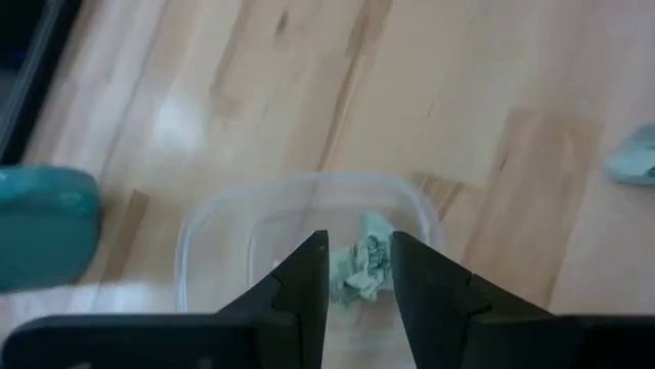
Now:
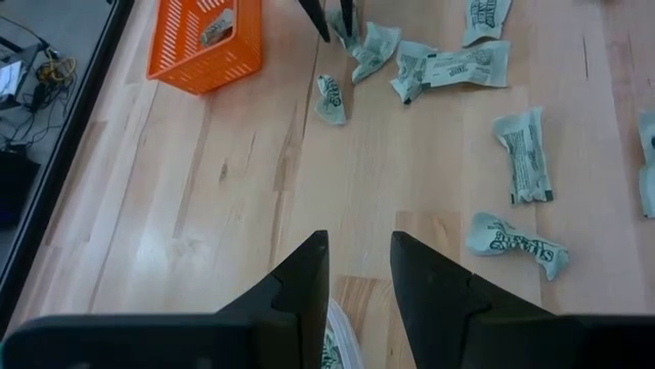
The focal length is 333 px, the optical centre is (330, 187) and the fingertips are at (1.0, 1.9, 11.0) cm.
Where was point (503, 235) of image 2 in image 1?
out of view
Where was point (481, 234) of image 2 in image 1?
[636, 155]
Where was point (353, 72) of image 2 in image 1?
out of view
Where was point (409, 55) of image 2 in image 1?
out of view
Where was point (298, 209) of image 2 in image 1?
[373, 85]
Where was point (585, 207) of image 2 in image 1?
out of view
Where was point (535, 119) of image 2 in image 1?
out of view
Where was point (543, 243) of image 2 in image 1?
out of view
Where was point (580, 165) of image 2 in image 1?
out of view
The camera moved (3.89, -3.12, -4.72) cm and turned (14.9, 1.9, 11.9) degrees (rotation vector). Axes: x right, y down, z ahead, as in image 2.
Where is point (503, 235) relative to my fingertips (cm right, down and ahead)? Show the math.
Same point in image 1: out of view, so can't triangulate
Estimated depth ~ 19.4 cm
Right of the camera = (x - centre x) * depth / focal length = (503 - 330) * 19.4 / 333 = 10.1 cm
Down from the camera = (y - centre y) * depth / focal length = (235 - 187) * 19.4 / 333 = 2.8 cm
Offset = (right, down, depth) - fingertips = (10.1, 2.8, 19.4) - (1.0, 1.9, 11.0) = (9.1, 0.9, 8.4) cm
If I closed now, would that point be between the fingertips? no
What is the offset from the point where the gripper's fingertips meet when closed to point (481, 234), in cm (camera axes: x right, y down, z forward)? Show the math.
Same point in image 1: (636, 155)
Lens distortion: small
With the camera's turn undone = (636, 155) rotated by (-14.9, -1.9, -11.9) degrees = (608, 182)
Parallax in x = 608 - 481 = 127 px
Pixels from centre = 608 - 330 = 278 px
Depth = (focal length * move right - pixels from centre * move ahead) / parallax = (333 * 3.89 - 278 * (-4.72)) / 127 = (1295.37 - (-1312.16)) / 127 = 2607.53 / 127 = 20.5 cm
Right of the camera = (x - centre x) * depth / focal length = (481 - 330) * 20.5 / 333 = 9.3 cm
Down from the camera = (y - centre y) * depth / focal length = (234 - 187) * 20.5 / 333 = 2.9 cm
Offset = (right, down, depth) - fingertips = (9.3, 2.9, 20.5) - (1.0, 1.9, 11.0) = (8.3, 1.0, 9.5) cm
If I closed now, would that point be between the fingertips? no
